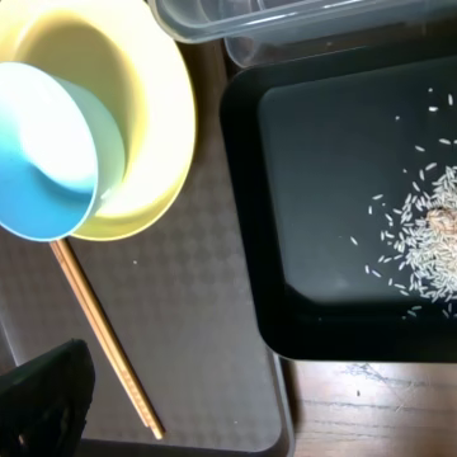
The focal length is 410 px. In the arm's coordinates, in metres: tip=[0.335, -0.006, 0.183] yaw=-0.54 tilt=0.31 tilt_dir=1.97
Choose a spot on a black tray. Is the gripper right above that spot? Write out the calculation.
Black tray: pixel (321, 144)
Going straight down, the gripper lands at: (363, 210)
Error right in the picture ≈ -0.029 m
Error up in the picture ≈ 0.043 m
Picture right, in the arm's axes = (cos(yaw), sin(yaw)) = (cos(-0.54), sin(-0.54)) = (0.858, -0.514)
Picture up, in the arm's axes = (-sin(yaw), cos(yaw)) = (0.514, 0.858)
Move = error right * picture right + error up * picture up = -0.029 * (0.858, -0.514) + 0.043 * (0.514, 0.858) = (-0.003, 0.052) m
New position = tip + move = (0.335, -0.006) + (-0.003, 0.052) = (0.332, 0.046) m
Distance to move = sqrt((-0.003)^2 + 0.052^2) = 0.052 m
Lined up (within 0.02 m)? 0.052 >= 0.02, so no
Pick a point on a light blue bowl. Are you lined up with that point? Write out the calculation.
Light blue bowl: pixel (38, 140)
Going straight down, the gripper lands at: (363, 210)
Error right in the picture ≈ -0.258 m
Error up in the picture ≈ 0.043 m
Picture right, in the arm's axes = (cos(yaw), sin(yaw)) = (cos(-0.54), sin(-0.54)) = (0.858, -0.514)
Picture up, in the arm's axes = (-sin(yaw), cos(yaw)) = (0.514, 0.858)
Move = error right * picture right + error up * picture up = -0.258 * (0.858, -0.514) + 0.043 * (0.514, 0.858) = (-0.199, 0.170) m
New position = tip + move = (0.335, -0.006) + (-0.199, 0.170) = (0.136, 0.164) m
Distance to move = sqrt((-0.199)^2 + 0.170^2) = 0.262 m
Lined up (within 0.02 m)? 0.262 >= 0.02, so no
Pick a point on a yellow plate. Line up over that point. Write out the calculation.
Yellow plate: pixel (95, 42)
Going straight down, the gripper lands at: (363, 210)
Error right in the picture ≈ -0.193 m
Error up in the picture ≈ 0.112 m
Picture right, in the arm's axes = (cos(yaw), sin(yaw)) = (cos(-0.54), sin(-0.54)) = (0.858, -0.514)
Picture up, in the arm's axes = (-sin(yaw), cos(yaw)) = (0.514, 0.858)
Move = error right * picture right + error up * picture up = -0.193 * (0.858, -0.514) + 0.112 * (0.514, 0.858) = (-0.108, 0.195) m
New position = tip + move = (0.335, -0.006) + (-0.108, 0.195) = (0.227, 0.189) m
Distance to move = sqrt((-0.108)^2 + 0.195^2) = 0.223 m
Lined up before the move (within 0.02 m)? 0.223 >= 0.02, so no
